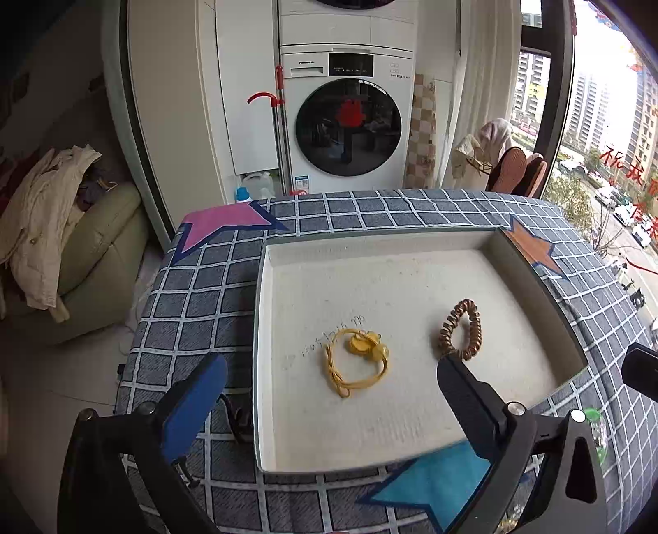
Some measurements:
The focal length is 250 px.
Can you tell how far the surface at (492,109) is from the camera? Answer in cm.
75.3 cm, roughly.

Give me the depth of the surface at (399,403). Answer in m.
0.169 m from the camera.

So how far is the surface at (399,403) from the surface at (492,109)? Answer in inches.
I get 47.9 in.

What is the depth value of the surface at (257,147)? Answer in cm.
The depth is 102.3 cm.

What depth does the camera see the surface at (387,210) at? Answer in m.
0.354 m or so.

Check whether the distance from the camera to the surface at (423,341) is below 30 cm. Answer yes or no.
Yes.

